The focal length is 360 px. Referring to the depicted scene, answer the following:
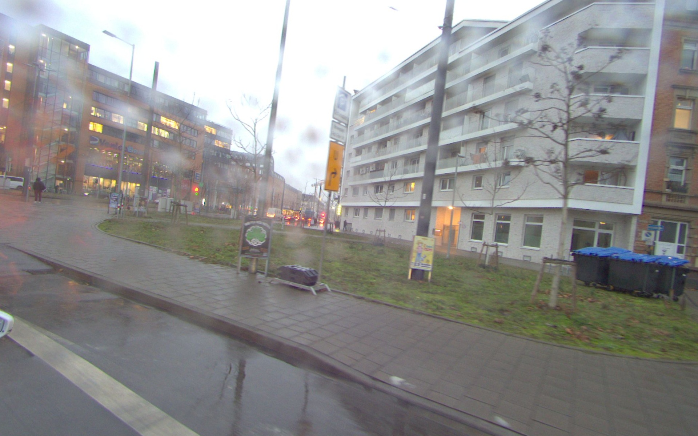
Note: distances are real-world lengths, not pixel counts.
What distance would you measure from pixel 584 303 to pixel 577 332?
4.53 metres

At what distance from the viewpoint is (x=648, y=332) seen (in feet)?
22.0

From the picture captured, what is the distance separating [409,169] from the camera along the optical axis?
1573 inches

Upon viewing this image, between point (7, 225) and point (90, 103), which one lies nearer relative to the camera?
point (7, 225)

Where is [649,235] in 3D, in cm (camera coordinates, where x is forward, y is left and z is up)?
(2112, -1762, -42)

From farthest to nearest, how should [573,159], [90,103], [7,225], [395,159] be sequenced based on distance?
[90,103]
[395,159]
[7,225]
[573,159]

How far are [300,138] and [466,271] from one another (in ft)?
30.9

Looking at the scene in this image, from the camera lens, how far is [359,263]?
40.8 ft

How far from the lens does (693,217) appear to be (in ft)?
73.4

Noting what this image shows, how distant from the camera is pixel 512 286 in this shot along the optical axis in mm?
10915

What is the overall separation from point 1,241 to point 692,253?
108 feet

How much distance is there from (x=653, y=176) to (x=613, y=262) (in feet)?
46.1

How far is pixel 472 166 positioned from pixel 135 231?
2584 centimetres

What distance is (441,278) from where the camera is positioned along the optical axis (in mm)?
10765

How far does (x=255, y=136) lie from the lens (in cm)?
1219

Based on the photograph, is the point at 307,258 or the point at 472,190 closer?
the point at 307,258

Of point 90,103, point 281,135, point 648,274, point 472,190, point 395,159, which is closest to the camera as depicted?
point 281,135

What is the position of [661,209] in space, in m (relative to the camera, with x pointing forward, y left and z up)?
(22.47, -19.47, 1.10)

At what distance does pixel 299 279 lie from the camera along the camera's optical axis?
23.1 feet

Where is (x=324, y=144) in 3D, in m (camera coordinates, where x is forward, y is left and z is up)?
(6.73, 0.49, 1.50)

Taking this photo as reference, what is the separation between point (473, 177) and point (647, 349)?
27323 millimetres

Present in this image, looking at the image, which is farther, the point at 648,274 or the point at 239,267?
the point at 648,274

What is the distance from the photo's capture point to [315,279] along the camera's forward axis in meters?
7.16
